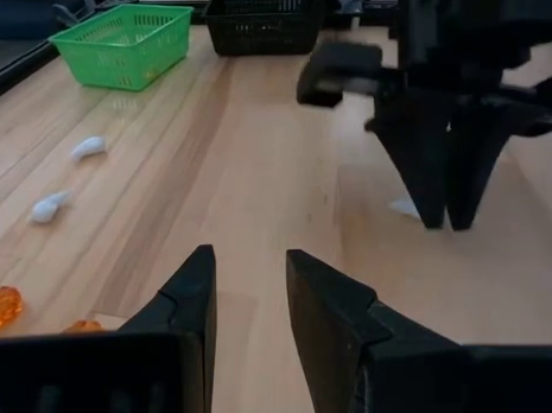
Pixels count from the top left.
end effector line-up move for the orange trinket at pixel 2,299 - 5.6 inches to the left, 2.7 inches down
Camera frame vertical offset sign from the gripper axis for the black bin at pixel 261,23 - up
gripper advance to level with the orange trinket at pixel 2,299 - 3.4 inches
